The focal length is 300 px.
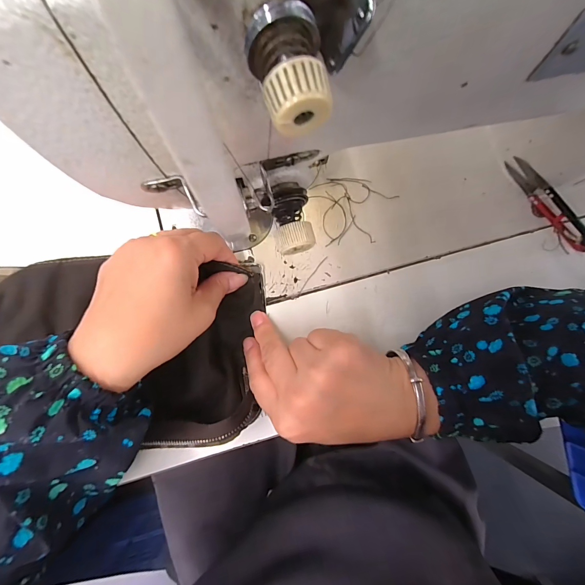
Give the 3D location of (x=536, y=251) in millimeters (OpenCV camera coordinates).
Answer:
(231, -39, 284)

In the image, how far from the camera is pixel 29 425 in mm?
157

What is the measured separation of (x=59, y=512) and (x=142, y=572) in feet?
1.838

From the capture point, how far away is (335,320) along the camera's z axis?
0.275 m

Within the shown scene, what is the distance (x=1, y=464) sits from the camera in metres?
0.162

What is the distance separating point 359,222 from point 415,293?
0.277 feet

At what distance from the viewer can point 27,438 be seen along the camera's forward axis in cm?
15.6

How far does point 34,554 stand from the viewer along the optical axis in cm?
18.7

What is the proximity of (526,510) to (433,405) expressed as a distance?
103.6 cm

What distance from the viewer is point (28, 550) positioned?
186 millimetres

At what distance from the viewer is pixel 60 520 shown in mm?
198

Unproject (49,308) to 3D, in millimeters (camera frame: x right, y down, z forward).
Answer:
(-200, 13, 250)

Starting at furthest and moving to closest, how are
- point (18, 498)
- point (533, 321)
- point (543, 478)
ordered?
point (543, 478), point (533, 321), point (18, 498)

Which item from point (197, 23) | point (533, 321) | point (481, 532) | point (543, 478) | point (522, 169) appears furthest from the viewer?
point (543, 478)

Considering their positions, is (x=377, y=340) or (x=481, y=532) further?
(x=481, y=532)

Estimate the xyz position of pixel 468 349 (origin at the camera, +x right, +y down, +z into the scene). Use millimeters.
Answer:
(121, 39, 208)

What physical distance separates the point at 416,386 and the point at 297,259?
0.144 metres

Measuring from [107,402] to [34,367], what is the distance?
1.84 inches

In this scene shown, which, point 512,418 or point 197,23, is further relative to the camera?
point 512,418

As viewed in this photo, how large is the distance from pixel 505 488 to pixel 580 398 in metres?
0.974

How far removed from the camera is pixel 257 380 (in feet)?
0.744

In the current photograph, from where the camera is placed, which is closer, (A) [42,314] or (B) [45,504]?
(B) [45,504]

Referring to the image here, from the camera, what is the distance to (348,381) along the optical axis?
0.615ft
